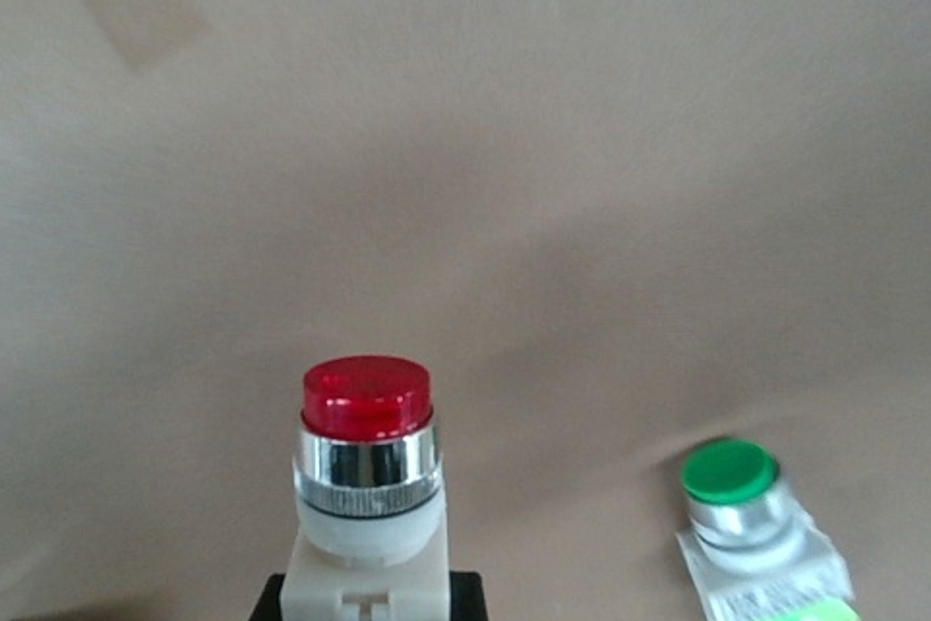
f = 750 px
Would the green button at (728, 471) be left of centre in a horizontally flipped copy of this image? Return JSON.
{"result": "yes"}

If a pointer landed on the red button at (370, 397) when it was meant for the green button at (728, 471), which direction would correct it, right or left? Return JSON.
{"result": "right"}

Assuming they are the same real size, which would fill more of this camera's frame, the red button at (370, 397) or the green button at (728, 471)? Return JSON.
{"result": "the red button"}

